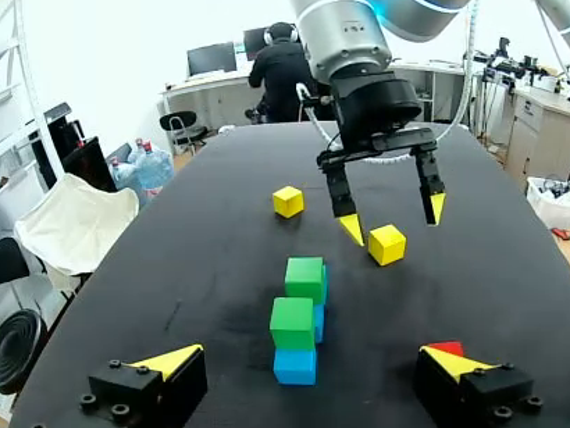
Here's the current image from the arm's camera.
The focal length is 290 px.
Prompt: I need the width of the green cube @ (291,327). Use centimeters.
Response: 3.2

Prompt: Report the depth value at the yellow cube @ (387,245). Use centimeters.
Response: 30.7

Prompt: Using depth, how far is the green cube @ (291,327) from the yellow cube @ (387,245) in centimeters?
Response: 15.2

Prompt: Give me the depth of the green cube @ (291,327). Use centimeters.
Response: 20.6

